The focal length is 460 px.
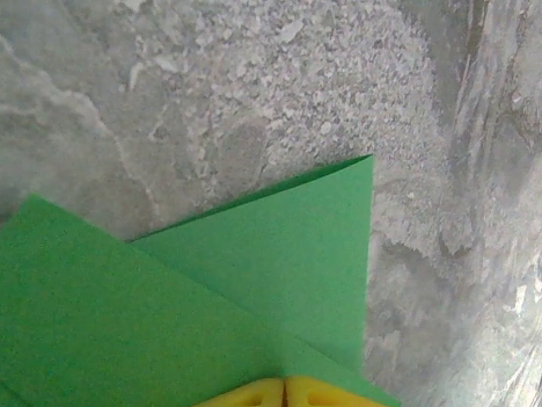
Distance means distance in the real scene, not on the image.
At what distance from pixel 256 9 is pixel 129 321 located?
0.164 ft

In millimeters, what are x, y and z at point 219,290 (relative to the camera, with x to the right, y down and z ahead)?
(-9, 15, 77)

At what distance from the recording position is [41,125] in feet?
0.166

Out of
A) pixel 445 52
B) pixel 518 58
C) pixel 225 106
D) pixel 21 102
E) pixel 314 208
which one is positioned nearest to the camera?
pixel 21 102

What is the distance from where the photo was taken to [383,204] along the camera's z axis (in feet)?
0.383

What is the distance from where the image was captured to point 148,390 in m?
0.067

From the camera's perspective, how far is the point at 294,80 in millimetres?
81

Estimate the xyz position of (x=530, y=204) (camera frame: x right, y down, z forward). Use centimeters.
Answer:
(14.6, 0.1, 25.3)

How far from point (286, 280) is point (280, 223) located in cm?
1.2

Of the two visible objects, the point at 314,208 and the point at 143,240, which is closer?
the point at 143,240

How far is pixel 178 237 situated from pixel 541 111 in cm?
22.1

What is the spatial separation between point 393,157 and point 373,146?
1.1 cm

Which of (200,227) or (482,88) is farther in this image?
(482,88)

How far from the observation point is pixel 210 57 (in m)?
0.066

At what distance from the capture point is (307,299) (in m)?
0.095

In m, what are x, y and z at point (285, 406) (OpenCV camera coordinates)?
(0.002, 0.035, 0.076)

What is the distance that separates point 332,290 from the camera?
102mm

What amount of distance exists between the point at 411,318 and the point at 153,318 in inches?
4.24

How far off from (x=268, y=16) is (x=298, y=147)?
2.3 cm

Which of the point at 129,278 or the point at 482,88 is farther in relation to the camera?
the point at 482,88

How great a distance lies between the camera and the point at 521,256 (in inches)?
10.47

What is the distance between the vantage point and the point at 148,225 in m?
0.064

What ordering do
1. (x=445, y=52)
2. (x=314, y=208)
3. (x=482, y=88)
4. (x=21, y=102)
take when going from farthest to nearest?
1. (x=482, y=88)
2. (x=445, y=52)
3. (x=314, y=208)
4. (x=21, y=102)
